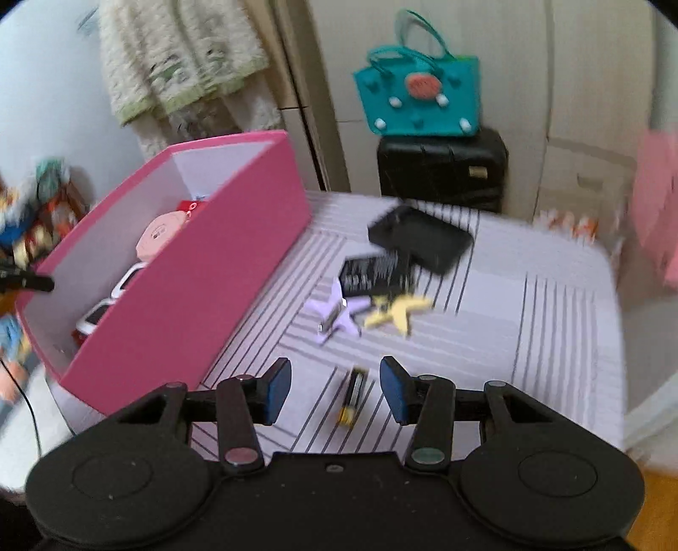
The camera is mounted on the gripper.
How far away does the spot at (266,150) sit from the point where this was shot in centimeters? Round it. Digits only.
26
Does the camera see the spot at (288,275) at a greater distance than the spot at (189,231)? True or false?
True
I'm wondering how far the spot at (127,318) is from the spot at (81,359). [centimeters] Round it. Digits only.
4
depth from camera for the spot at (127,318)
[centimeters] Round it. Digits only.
17
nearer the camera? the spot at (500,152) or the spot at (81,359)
spot at (81,359)
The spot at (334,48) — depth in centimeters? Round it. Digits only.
78
